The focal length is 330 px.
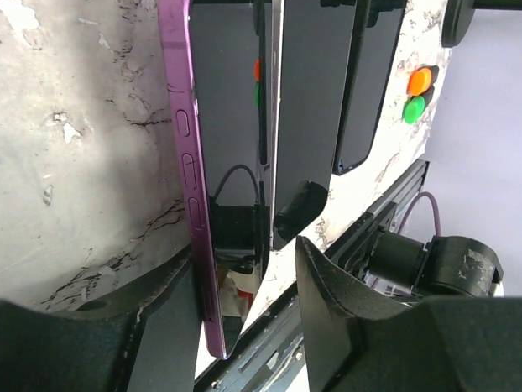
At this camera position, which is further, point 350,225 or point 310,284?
point 350,225

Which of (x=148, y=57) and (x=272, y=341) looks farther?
(x=272, y=341)

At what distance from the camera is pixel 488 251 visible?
1.169 feet

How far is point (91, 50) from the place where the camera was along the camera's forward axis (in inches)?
3.43

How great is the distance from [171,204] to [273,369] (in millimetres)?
222

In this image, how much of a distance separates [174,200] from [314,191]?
111 millimetres

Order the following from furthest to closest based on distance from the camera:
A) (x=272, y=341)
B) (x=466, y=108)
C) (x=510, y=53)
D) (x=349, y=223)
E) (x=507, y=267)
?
(x=507, y=267) → (x=466, y=108) → (x=510, y=53) → (x=349, y=223) → (x=272, y=341)

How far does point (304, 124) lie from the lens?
0.576 feet

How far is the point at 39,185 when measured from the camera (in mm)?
87

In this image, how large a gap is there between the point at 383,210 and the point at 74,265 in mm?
429

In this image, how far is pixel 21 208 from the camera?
85 millimetres

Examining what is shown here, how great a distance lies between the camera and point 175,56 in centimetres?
8.1

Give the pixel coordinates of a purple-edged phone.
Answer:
[227, 106]

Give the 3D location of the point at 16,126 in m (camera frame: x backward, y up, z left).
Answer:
(-0.079, 0.016, 0.058)

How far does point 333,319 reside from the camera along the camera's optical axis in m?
0.067

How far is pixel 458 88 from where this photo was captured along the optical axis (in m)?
0.571

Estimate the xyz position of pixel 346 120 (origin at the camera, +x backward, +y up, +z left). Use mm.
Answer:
(-218, 50, -57)

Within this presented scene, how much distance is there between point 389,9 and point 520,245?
588mm
